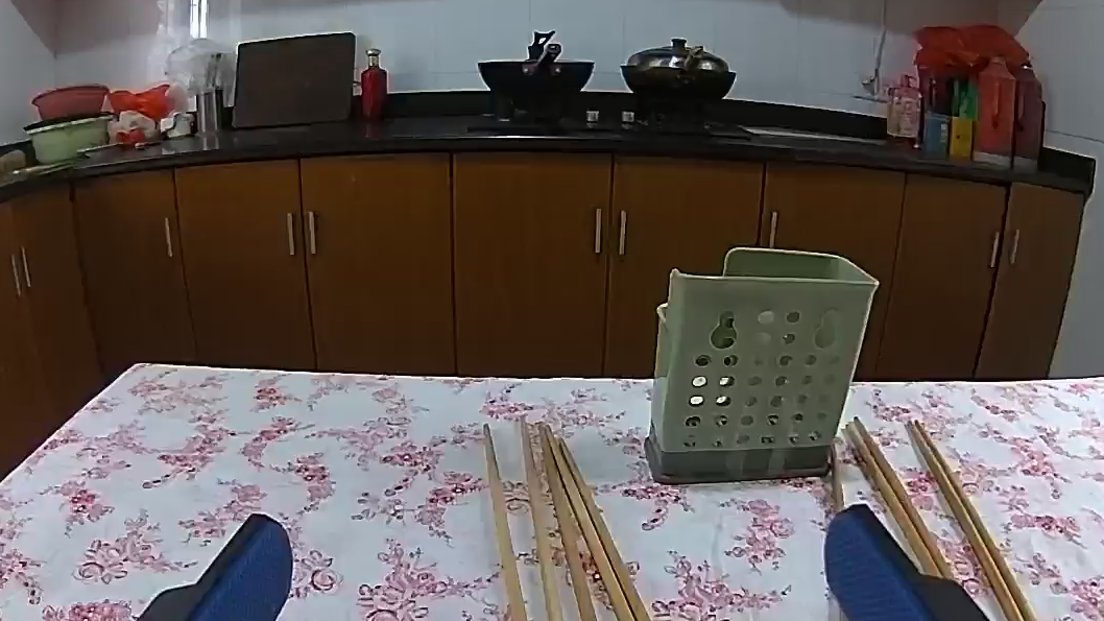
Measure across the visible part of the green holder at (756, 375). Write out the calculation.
Physical span ≈ 15.9 cm
Edges: (751, 479), (771, 249)
Span in pixels = sqrt((771 - 751)^2 + (479 - 249)^2) = 231 px
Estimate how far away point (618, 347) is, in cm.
167.3
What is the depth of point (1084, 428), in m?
0.475
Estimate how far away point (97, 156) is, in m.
1.577
